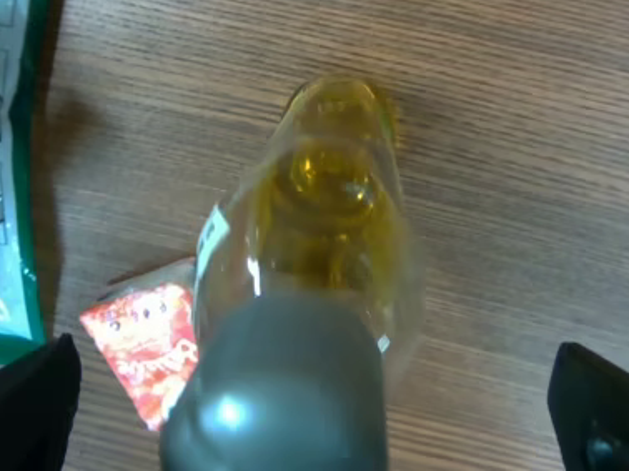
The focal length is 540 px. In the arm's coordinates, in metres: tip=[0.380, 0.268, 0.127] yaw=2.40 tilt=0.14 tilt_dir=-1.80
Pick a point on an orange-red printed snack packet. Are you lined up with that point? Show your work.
Orange-red printed snack packet: at (137, 322)
Spot straight below the gripper: (339, 155)
Gap right in the image ≈ -0.083 m
Gap up in the image ≈ -0.068 m
Image right, in the arm's axes = (cos(yaw), sin(yaw)) = (cos(2.40), sin(2.40)) = (-0.737, 0.675)
Image up, in the arm's axes = (-sin(yaw), cos(yaw)) = (-0.675, -0.737)
Move = gap right × image right + gap up × image up = -0.083 × (-0.737, 0.675) + (-0.068) × (-0.675, -0.737) = (0.107, -0.006) m
Goal = tip + move = (0.380, 0.268) + (0.107, -0.006) = (0.487, 0.262) m
Distance to move = √(0.107² + (-0.006)²) = 0.107 m
Lined up (within 0.02 m)? 0.107 ≥ 0.02, so no
